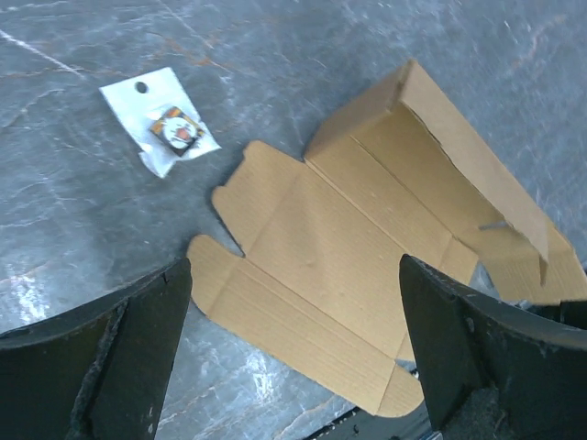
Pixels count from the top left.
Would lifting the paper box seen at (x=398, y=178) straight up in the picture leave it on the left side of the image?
No.

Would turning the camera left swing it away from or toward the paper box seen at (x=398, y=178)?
Away from.

